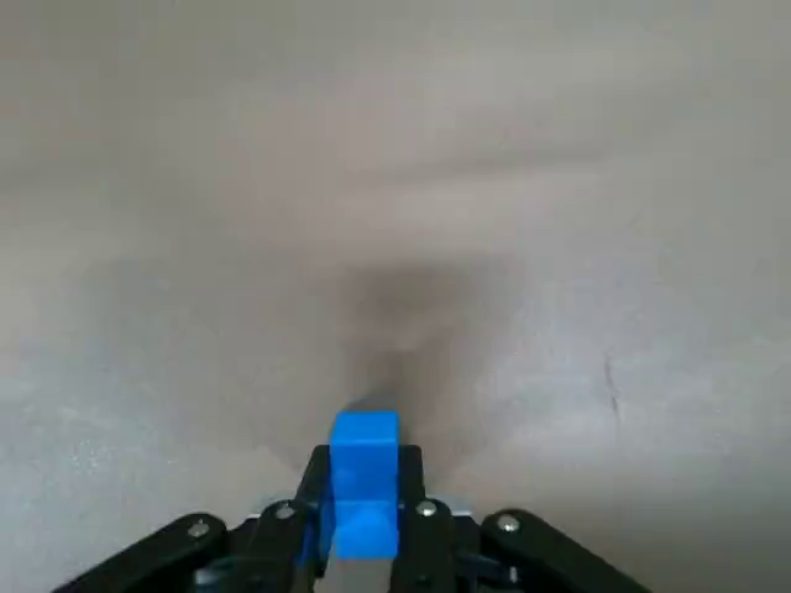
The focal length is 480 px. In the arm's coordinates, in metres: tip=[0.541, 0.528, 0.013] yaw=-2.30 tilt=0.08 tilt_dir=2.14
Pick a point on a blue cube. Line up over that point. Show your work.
Blue cube: pixel (365, 475)
Where the gripper would land: (370, 466)
Gap right in the image ~ 0.000 m
Gap up in the image ~ 0.008 m
Image right, in the arm's axes = (cos(yaw), sin(yaw)) = (cos(-2.30), sin(-2.30)) = (-0.666, -0.746)
Image up, in the arm's axes = (-sin(yaw), cos(yaw)) = (0.746, -0.666)
Move = gap right * image right + gap up * image up = 0.000 * (-0.666, -0.746) + 0.008 * (0.746, -0.666) = (0.006, -0.005) m
Goal = tip + move = (0.541, 0.528) + (0.006, -0.005) = (0.547, 0.523) m
Distance to move = sqrt(0.006**2 + (-0.005)**2) = 0.008 m
Already lined up (within 0.02 m)? 0.008 < 0.02, so yes
